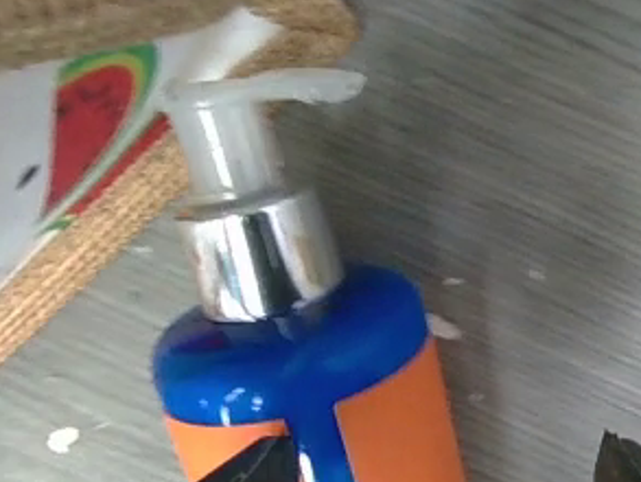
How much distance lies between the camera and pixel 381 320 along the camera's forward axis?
15.7 cm

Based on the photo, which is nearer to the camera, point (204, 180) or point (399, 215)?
point (204, 180)

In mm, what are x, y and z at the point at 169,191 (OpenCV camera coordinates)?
(-31, -10, 193)

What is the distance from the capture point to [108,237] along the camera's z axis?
198 mm

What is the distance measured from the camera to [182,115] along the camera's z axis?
154 millimetres

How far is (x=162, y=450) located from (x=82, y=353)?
3.2 centimetres

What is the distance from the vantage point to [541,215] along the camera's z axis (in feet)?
0.595

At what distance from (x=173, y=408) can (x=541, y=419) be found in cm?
8.7

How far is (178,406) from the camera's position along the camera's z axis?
0.522ft

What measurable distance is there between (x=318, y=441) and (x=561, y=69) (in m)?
0.087

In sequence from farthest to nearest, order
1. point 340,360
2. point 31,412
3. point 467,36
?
point 31,412 → point 467,36 → point 340,360

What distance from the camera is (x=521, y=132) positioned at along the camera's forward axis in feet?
0.581

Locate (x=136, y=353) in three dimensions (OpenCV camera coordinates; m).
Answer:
(-0.045, 0.028, 0.220)

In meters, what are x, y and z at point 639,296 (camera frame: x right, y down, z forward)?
(0.069, 0.012, 0.180)

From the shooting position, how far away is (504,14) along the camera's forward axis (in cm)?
17.1

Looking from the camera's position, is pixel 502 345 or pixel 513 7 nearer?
pixel 513 7

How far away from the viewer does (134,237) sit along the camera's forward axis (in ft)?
0.678

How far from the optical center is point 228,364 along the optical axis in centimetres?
15.4

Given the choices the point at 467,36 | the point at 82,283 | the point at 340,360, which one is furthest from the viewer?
the point at 82,283

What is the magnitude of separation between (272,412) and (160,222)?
71 millimetres

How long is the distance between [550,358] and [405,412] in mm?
50
